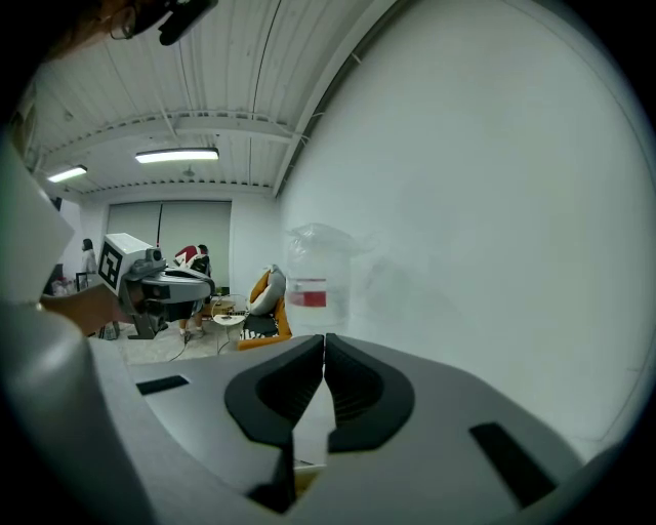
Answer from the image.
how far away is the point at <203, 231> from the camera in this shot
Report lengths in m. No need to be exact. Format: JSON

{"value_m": 3.0}

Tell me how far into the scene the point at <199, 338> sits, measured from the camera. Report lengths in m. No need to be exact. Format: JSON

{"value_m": 1.9}

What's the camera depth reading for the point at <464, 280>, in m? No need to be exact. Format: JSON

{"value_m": 0.4}

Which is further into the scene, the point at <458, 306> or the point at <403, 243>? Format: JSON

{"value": "point at <403, 243>"}

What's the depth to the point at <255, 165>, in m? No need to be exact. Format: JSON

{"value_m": 2.5}

